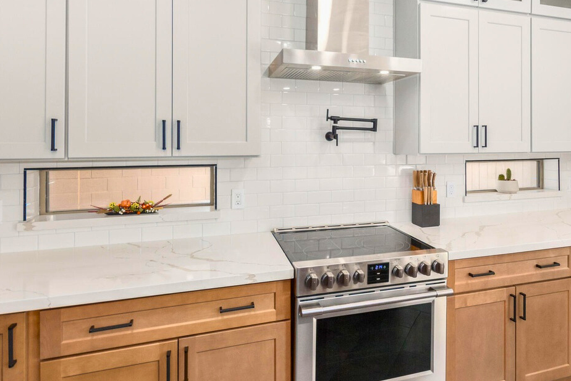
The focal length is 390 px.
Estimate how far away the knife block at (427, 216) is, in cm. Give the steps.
Edges: (411, 215), (440, 215)
Real size ≈ 18.5 cm
Size in the image = 440 − 411 = 29 px
Depth = focal length × real size ÷ size in the image = 390 × 18.5 ÷ 29 = 248.8 cm
